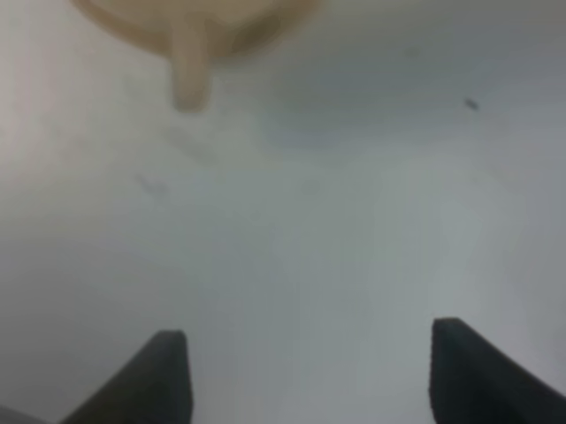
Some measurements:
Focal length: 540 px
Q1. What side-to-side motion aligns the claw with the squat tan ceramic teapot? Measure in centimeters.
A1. left by 3.3 cm

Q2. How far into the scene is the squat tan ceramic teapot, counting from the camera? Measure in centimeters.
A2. 20.0 cm

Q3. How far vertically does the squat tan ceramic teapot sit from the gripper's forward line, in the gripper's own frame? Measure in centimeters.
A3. up by 5.9 cm

